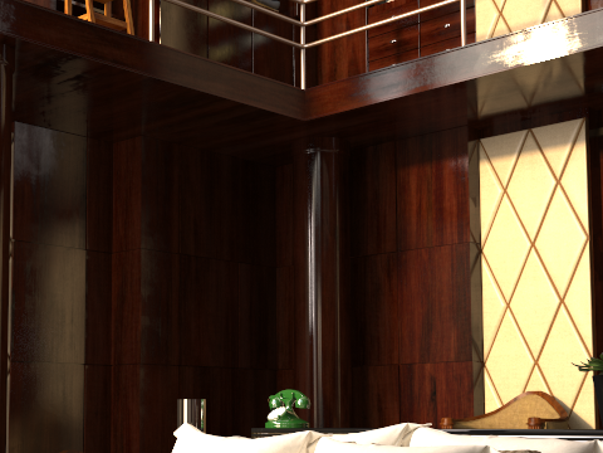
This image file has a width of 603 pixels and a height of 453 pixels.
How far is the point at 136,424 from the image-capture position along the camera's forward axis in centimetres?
572

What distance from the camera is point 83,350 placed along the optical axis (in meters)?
5.78

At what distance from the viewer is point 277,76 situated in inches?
258

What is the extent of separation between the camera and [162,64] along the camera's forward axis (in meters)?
5.04

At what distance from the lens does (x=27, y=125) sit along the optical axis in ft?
18.7

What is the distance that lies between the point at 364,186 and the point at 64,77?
1968 mm

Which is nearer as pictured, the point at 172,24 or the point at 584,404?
the point at 584,404

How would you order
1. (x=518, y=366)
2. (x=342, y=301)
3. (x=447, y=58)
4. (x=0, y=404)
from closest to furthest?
(x=0, y=404) < (x=447, y=58) < (x=518, y=366) < (x=342, y=301)

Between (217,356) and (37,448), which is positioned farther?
(217,356)

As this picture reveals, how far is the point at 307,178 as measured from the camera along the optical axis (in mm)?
6053

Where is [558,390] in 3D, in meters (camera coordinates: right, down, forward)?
(1.24, 0.80, 5.43)

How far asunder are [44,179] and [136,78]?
1033mm

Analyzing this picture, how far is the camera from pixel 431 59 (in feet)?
17.3

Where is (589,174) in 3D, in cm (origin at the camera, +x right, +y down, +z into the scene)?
(139, -25, 552)

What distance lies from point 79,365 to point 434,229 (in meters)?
2.00

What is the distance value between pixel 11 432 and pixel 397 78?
2544mm

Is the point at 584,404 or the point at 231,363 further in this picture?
the point at 231,363

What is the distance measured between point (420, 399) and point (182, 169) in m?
1.80

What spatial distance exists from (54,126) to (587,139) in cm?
267

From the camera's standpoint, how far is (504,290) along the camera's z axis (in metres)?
5.70

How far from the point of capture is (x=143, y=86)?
511 centimetres

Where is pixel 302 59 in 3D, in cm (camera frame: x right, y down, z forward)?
(0, -86, 586)

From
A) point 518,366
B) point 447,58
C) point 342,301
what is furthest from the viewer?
point 342,301
